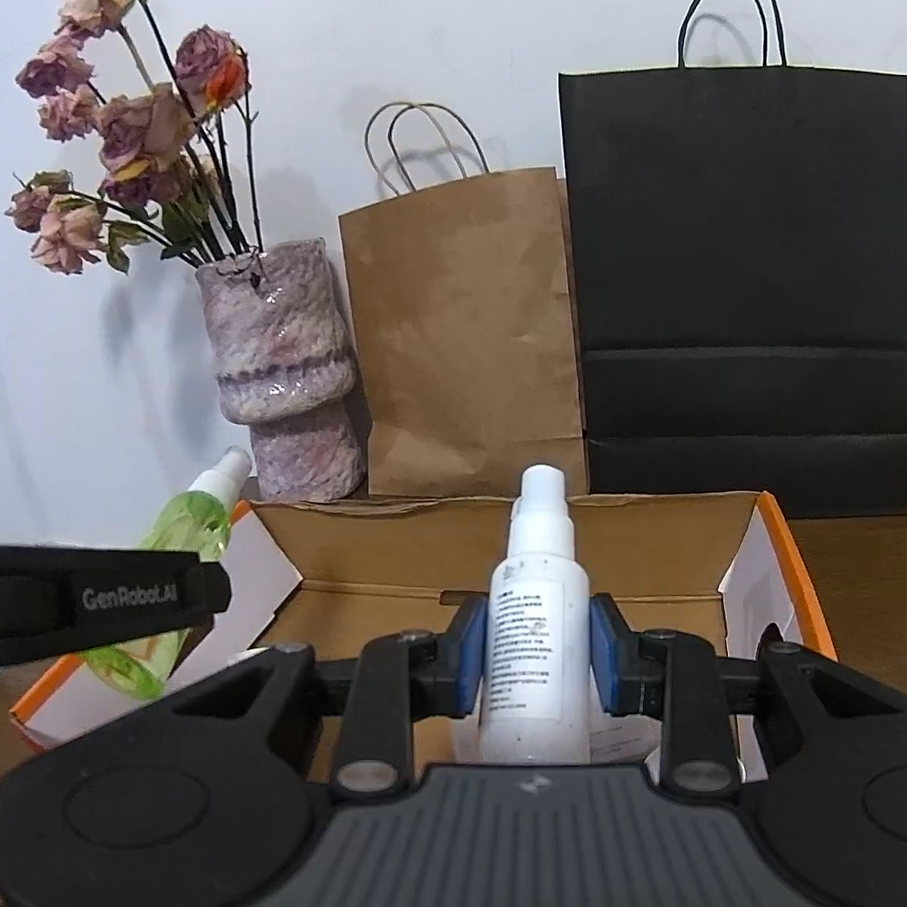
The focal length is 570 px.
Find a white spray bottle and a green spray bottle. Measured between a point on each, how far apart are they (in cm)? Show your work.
White spray bottle: at (537, 645), depth ≈ 12.3 cm
Green spray bottle: at (193, 521), depth ≈ 18.6 cm
Offset across the image ≈ 13.2 cm
Depth offset = 18.6 - 12.3 = 6.3 cm
Distance = sqrt(offset across the image^2 + depth offset^2) = sqrt(13.2^2 + 6.3^2) = 14.6 cm
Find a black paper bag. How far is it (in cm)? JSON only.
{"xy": [750, 210], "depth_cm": 32.3}
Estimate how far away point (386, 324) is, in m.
0.47
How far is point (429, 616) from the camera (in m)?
0.33
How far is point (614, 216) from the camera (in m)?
0.34
